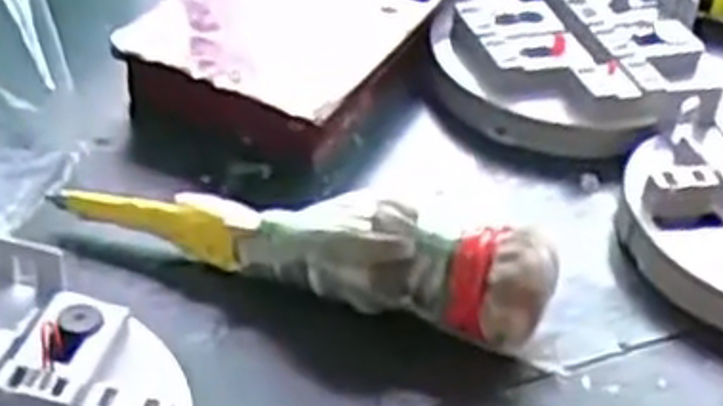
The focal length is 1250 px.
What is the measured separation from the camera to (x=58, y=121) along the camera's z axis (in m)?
0.427

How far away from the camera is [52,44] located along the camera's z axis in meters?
0.435

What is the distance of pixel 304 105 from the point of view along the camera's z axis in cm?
42.4

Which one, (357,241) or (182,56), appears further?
(182,56)

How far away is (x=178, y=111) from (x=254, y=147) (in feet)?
0.095

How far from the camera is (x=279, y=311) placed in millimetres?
368

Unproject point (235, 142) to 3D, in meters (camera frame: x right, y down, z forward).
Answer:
(-0.044, -0.021, 0.430)

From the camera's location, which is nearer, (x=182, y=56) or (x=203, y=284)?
(x=203, y=284)

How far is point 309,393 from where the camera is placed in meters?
0.343

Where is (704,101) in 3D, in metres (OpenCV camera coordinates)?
(0.120, -0.035, 0.440)

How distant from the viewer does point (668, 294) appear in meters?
0.383

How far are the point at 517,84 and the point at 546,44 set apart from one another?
23 millimetres

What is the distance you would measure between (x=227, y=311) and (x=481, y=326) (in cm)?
7.5

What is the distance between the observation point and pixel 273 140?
1.397 feet

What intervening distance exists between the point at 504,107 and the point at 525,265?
11.8cm

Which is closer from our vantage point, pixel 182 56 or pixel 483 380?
pixel 483 380

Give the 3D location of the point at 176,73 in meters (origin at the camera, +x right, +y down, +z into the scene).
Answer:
(-0.063, -0.044, 0.423)

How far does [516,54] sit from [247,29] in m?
0.098

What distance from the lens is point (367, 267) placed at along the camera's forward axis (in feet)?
1.151

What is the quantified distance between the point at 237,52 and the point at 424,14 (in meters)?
0.076

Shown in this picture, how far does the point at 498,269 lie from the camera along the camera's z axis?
0.340m
